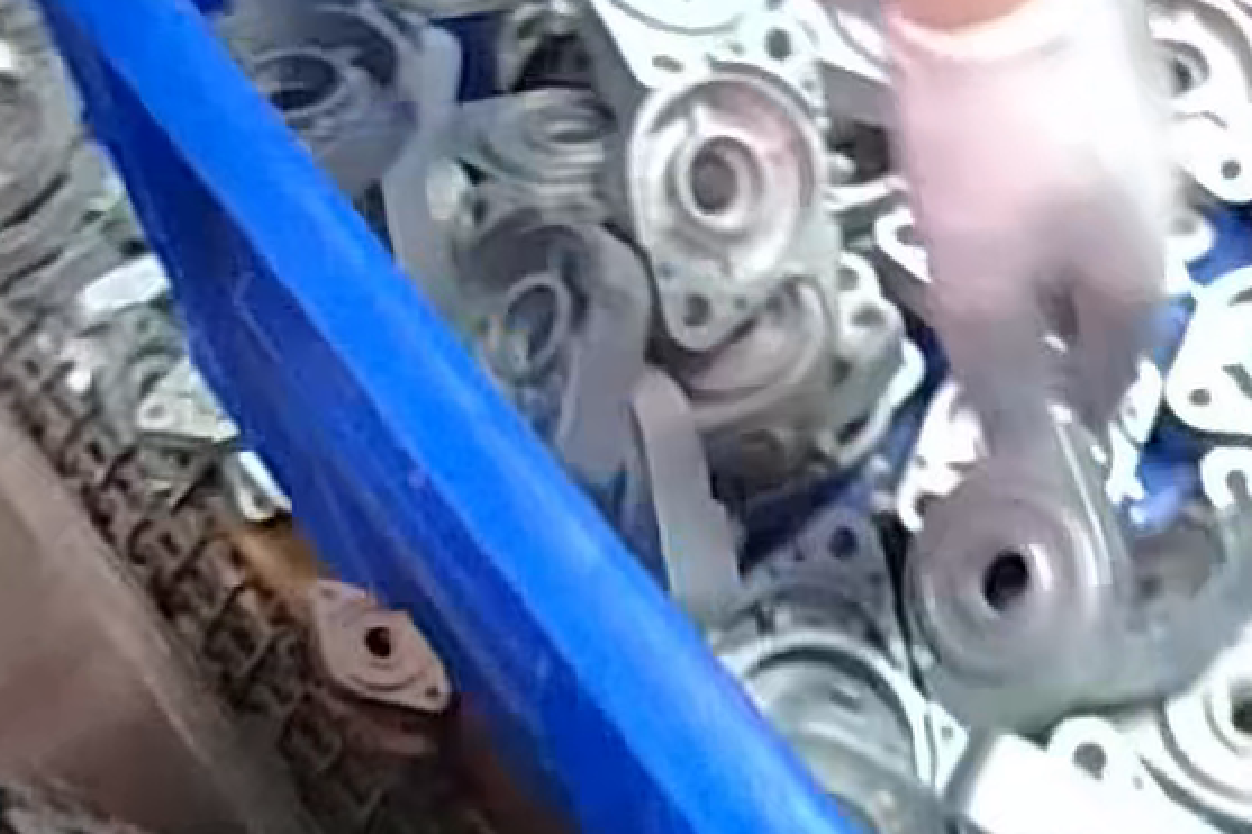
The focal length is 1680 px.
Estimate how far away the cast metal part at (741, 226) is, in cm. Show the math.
Opposite edges: (714, 63), (712, 353)
True size: about 8.4 cm
Size in the image = sqrt((714 - 712)^2 + (353 - 63)^2) = 290 px
Distance = focal length * true size / size in the image = 1680 * 8.4 / 290 = 48.7 cm
